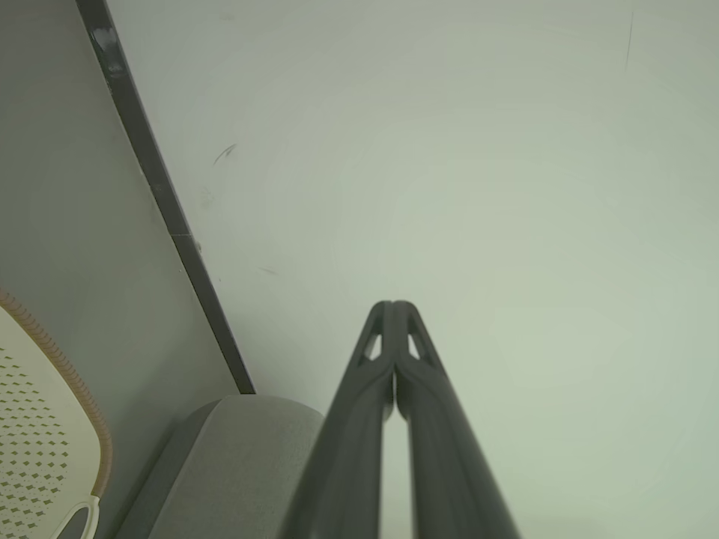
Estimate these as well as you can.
I need to know which of the spot at (595, 431) and the spot at (24, 157) is farther from the camera.
Of the spot at (595, 431) and the spot at (24, 157), the more distant from the viewpoint is the spot at (595, 431).
How far does the camera sit from the spot at (556, 327)?
The z-distance from the camera to the spot at (556, 327) is 0.611 m.
Say the depth of the spot at (335, 141).
Along the camera's viewing axis, the spot at (335, 141) is 0.564 m out.
How far away does the spot at (523, 221) sit from the point where this was shot?
Along the camera's viewing axis, the spot at (523, 221) is 0.549 m out.
how far away is the spot at (343, 134) from the camera in this shot
The distance from the camera to the spot at (343, 134) is 0.557 m.
Less than 1.1 m from the camera: is that where the spot at (339, 130) is?
yep
